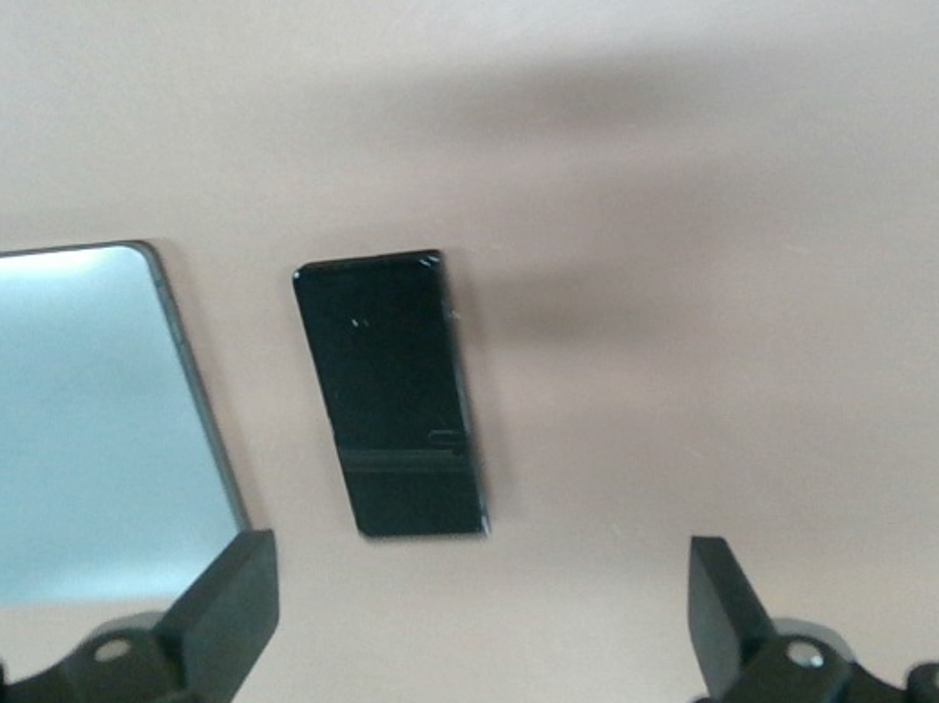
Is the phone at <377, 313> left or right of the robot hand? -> left
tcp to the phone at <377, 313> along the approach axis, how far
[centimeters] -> 17.3cm
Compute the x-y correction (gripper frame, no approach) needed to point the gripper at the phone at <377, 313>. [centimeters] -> 6.3cm to the left / 3.2cm up
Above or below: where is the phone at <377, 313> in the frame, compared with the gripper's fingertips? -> above
